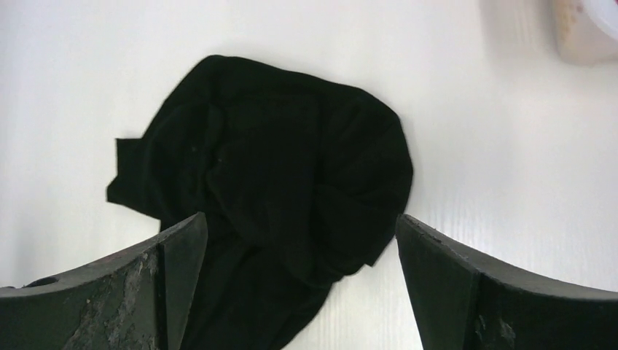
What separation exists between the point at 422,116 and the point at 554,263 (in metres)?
0.16

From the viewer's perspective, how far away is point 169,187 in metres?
0.33

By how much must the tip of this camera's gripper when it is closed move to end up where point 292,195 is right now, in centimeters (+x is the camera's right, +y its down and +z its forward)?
(-1.1, -0.5, 12.8)

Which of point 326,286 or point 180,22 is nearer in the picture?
point 326,286

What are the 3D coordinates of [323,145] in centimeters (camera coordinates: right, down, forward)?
(1.4, -3.0, 29.6)

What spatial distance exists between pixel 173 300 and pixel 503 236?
264 mm

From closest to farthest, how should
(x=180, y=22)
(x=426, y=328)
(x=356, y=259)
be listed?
(x=426, y=328) → (x=356, y=259) → (x=180, y=22)

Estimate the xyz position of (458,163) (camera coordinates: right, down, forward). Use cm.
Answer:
(13.4, -1.2, 28.1)

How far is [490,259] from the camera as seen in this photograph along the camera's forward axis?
0.09 meters

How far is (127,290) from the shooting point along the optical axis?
81 mm

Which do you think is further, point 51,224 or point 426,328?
point 51,224

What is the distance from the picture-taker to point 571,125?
10.46 inches

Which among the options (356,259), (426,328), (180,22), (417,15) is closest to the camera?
(426,328)

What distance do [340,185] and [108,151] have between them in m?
0.27

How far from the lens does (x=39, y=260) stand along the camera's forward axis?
359 millimetres

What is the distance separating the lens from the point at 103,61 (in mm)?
378

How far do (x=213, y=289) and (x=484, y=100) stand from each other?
12.13 inches

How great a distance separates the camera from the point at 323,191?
27.7 centimetres

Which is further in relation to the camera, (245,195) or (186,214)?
(186,214)

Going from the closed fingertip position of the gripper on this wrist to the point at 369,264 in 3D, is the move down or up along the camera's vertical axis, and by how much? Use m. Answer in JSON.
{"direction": "down", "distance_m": 0.054}

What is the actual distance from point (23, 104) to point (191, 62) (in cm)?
23.7

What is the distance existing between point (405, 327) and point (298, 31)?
0.30 metres

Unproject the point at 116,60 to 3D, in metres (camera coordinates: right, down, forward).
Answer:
(-0.231, -0.140, 0.374)

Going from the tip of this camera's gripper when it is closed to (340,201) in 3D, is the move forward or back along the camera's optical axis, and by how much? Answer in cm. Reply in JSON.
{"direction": "forward", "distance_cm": 12.5}

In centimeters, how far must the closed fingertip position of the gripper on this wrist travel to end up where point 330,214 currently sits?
12.6

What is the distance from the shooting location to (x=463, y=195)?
276mm

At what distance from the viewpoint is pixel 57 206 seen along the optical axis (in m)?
0.36
